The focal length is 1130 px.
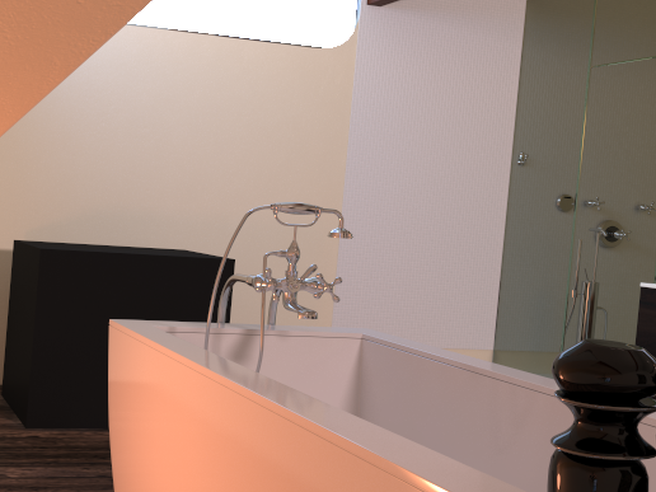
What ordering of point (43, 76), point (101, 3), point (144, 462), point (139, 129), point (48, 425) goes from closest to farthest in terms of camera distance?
1. point (101, 3)
2. point (43, 76)
3. point (144, 462)
4. point (48, 425)
5. point (139, 129)

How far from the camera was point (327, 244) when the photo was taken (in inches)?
252

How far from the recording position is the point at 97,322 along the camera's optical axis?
15.6ft

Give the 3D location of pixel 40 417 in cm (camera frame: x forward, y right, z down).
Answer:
(470, -122, 73)

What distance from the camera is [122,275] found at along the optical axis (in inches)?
189

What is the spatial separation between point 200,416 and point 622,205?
401 cm

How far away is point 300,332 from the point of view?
3.19m

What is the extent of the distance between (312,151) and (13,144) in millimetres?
1658

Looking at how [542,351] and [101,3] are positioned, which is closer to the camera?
[101,3]

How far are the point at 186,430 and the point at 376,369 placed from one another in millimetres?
883

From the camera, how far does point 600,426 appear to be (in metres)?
1.26

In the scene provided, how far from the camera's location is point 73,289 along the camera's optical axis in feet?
15.5

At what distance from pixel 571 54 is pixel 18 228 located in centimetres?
316

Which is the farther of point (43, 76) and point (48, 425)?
point (48, 425)

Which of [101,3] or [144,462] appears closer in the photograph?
[101,3]

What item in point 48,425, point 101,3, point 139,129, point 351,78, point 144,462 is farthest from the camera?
point 351,78

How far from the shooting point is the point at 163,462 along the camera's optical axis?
255 centimetres

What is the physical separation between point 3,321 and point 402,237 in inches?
91.3

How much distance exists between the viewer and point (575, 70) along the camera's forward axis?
20.8 feet

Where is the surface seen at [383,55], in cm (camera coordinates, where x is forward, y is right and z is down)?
(647, 31, -109)

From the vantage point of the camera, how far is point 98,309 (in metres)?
4.76

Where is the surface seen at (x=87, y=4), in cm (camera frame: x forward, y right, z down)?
(163, -35, -35)

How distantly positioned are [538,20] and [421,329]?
1.93m
